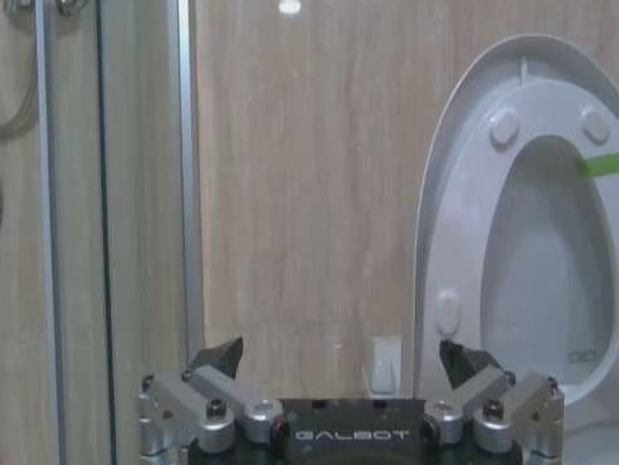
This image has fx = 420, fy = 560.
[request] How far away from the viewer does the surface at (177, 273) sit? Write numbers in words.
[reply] ninety-three centimetres
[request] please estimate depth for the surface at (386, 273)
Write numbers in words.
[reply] ninety-eight centimetres
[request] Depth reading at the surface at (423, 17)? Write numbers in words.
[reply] ninety-five centimetres
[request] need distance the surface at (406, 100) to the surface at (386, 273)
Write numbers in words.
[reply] thirty-one centimetres
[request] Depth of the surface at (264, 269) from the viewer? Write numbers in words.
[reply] ninety-eight centimetres
